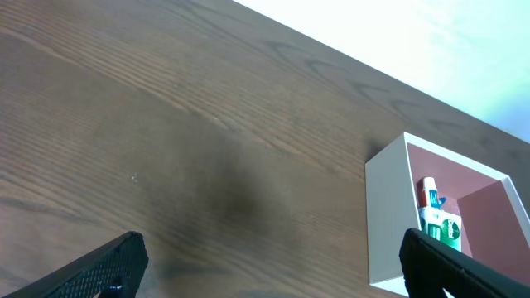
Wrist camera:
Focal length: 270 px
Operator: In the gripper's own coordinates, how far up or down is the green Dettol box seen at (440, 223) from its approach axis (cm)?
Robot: Move 18.4 cm down.
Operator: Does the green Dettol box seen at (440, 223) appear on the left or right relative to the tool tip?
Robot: My answer: right.
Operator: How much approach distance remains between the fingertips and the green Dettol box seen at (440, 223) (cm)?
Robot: 21.7 cm or so.
